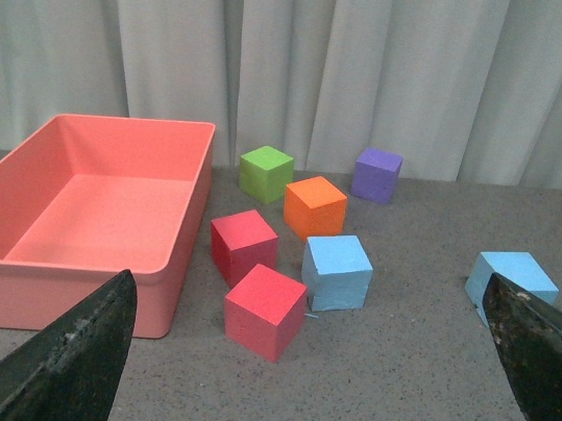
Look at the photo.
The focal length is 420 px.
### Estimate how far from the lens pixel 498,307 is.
Approx. 3.8 in.

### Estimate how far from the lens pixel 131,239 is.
Approx. 21.6 in.

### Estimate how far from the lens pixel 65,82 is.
Approx. 25.7 in.

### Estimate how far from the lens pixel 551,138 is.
Approx. 28.0 in.

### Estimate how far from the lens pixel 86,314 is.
Approx. 3.1 in.

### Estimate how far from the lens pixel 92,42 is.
Approx. 25.1 in.

